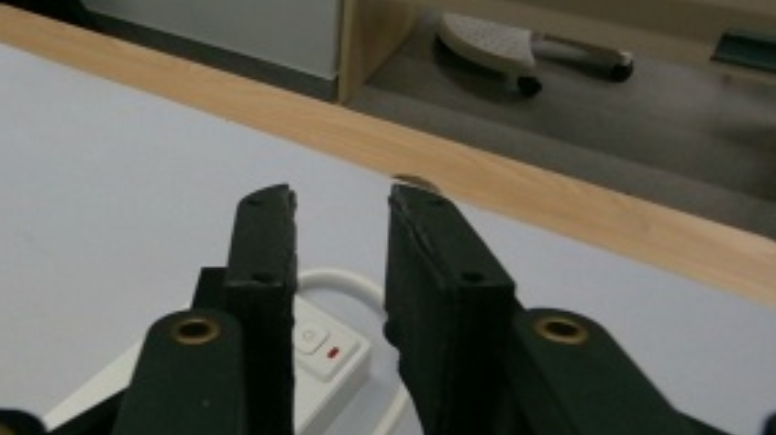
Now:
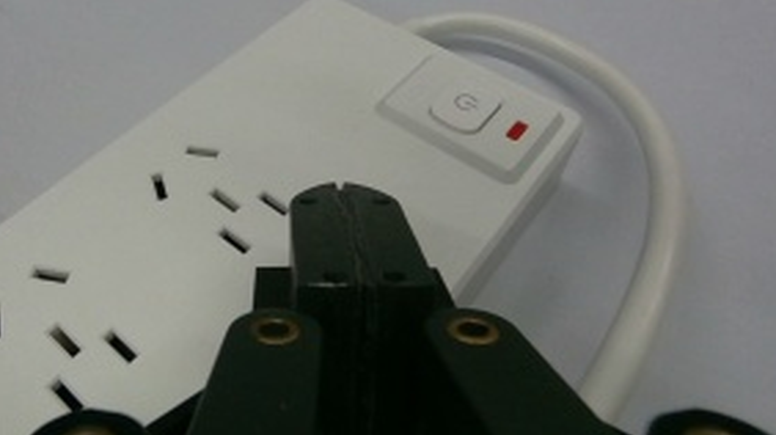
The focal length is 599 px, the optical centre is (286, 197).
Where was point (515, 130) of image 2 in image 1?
[332, 352]
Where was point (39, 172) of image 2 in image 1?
[69, 367]
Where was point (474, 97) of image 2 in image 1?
[313, 333]
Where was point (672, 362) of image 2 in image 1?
out of view
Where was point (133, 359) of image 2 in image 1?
out of view
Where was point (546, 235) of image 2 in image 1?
[357, 408]
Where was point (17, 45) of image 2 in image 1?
[54, 279]
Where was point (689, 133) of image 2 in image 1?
hidden
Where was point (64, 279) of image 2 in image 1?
out of view
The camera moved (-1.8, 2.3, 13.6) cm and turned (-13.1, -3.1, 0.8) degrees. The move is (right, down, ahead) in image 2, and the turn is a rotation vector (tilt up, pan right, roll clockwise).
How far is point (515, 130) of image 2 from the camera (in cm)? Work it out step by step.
In image 1: (332, 352)
Lens distortion: small
With the camera's turn undone = (332, 352) rotated by (13.1, 3.1, -0.8) degrees = (364, 211)
Parallax in x = 364 - 515 = -151 px
Pixels from centre = 364 - 286 = 78 px
Depth = (focal length × move right - pixels from centre × move ahead) / parallax = (599 × (-1.8) - 78 × 13.6) / (-151) = (-1078.2 - 1060.8) / (-151) = -2139 / (-151) = 14.2 cm
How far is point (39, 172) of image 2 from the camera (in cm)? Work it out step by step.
In image 1: (69, 367)
Lens distortion: small
With the camera's turn undone = (69, 367) rotated by (13.1, 3.1, -0.8) degrees = (114, 227)
Parallax in x = 114 - 39 = 75 px
Pixels from centre = 114 - 286 = -172 px
Depth = (focal length × move right - pixels from centre × move ahead) / parallax = (599 × (-1.8) - (-172) × 13.6) / 75 = (-1078.2 - (-2339.2)) / 75 = 1261 / 75 = 16.8 cm
